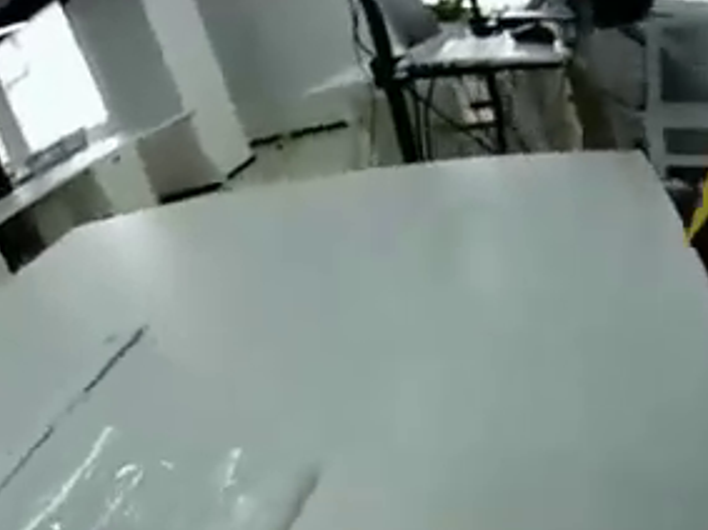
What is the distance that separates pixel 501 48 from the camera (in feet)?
2.998

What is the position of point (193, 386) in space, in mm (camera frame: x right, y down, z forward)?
(-138, 103, 435)

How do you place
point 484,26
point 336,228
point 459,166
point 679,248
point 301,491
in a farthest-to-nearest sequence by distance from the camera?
1. point 484,26
2. point 459,166
3. point 336,228
4. point 679,248
5. point 301,491

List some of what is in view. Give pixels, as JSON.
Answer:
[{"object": "clear bag", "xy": [151, 518]}]

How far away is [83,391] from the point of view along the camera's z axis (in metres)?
0.476

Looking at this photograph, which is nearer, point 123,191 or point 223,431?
point 223,431

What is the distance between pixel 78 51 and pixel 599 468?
5598mm

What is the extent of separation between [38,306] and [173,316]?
0.353 m

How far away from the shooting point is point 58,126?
16.173 feet

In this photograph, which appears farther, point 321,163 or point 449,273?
point 321,163

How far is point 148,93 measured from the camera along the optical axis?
166.06 inches

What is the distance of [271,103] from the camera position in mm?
4904

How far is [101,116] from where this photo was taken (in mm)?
4769

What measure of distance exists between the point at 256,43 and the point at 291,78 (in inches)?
18.75

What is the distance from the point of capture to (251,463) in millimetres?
336

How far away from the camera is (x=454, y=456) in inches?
12.00

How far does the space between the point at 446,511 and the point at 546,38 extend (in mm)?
968

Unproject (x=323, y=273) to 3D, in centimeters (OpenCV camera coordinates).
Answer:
(-3.2, 0.9, 57.1)
